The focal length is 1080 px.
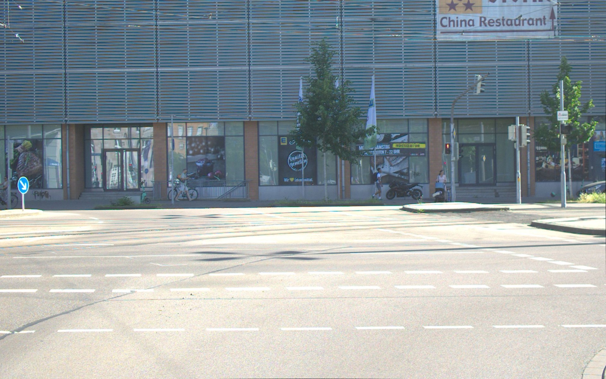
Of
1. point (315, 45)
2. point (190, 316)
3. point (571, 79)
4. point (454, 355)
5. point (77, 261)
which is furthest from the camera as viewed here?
point (315, 45)

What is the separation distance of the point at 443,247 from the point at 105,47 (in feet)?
151

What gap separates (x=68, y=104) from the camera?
63096 millimetres

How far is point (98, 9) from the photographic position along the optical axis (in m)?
62.9

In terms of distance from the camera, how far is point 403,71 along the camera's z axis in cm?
6229

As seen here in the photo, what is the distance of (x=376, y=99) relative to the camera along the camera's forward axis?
6235 centimetres

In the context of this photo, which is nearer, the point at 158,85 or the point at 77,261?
the point at 77,261

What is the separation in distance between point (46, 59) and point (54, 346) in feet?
184

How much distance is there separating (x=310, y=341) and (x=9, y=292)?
4754 mm

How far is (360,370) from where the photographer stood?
8.31 m

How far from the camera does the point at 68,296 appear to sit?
12.5 m

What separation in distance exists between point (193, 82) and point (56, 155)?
366 inches

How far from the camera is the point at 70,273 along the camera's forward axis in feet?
49.3

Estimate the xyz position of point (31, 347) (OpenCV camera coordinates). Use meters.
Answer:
(-2.29, 1.36, 9.19)

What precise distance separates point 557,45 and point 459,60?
564 cm

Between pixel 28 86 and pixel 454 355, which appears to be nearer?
pixel 454 355

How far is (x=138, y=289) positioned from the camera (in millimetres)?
13456

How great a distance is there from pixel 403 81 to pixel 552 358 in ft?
177

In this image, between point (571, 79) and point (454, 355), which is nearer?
point (454, 355)

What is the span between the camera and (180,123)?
63.5m

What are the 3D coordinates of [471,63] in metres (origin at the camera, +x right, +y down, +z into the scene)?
(9.79, -6.94, 62.09)

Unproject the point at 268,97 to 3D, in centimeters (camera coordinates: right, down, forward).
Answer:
(-188, -506, 6252)

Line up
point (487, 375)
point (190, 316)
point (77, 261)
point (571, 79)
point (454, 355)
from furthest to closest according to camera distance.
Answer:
point (571, 79)
point (77, 261)
point (190, 316)
point (454, 355)
point (487, 375)
